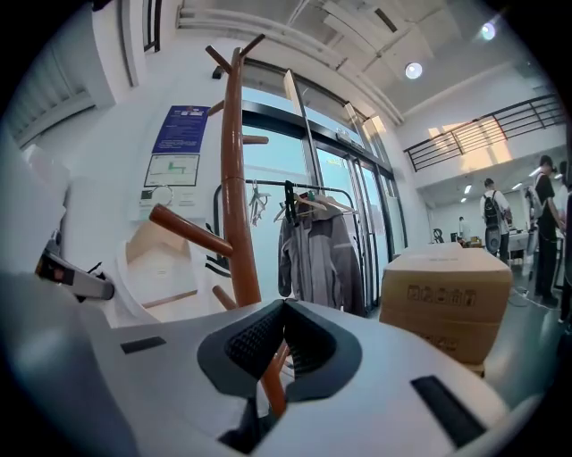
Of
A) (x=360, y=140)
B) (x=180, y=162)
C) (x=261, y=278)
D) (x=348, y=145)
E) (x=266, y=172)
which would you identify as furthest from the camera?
(x=360, y=140)

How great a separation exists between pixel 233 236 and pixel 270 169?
1.269 m

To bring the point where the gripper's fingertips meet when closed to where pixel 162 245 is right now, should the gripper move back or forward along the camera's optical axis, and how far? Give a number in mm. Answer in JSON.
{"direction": "forward", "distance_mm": 82}

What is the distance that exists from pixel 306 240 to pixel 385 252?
200.5cm

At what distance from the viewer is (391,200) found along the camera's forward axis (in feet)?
8.006

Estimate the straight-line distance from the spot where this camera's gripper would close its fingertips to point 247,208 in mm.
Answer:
111

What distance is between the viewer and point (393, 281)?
1.038 ft

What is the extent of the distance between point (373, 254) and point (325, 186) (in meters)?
1.214

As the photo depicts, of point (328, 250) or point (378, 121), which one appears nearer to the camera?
point (328, 250)

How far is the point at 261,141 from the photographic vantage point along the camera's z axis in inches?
9.24

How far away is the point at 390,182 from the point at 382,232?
1565 mm

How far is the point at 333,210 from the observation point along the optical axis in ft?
2.463

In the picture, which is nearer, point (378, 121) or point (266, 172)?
point (266, 172)

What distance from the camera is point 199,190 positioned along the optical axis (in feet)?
2.036

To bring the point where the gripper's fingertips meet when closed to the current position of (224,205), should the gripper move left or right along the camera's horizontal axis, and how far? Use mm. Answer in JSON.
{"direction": "left", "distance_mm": 70}

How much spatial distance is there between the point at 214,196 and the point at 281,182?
41.1cm

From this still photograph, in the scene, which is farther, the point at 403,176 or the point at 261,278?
the point at 403,176

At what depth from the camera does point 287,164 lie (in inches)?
53.63

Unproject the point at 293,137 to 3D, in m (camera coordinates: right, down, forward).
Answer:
(0.085, -1.172, 1.484)

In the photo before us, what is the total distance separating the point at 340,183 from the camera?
1680 millimetres

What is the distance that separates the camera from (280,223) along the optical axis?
106.7 cm

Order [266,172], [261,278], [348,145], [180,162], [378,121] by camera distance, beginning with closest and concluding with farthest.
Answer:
[180,162] → [261,278] → [266,172] → [348,145] → [378,121]

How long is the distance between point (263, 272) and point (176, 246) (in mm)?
851

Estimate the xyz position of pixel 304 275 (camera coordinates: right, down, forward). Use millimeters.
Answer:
(116, 290, 860)

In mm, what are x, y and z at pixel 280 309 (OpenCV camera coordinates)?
(-5, 61, 97)

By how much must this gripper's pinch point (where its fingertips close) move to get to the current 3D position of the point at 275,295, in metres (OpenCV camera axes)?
(-0.084, 0.475, 0.932)

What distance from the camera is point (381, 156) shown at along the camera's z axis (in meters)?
2.695
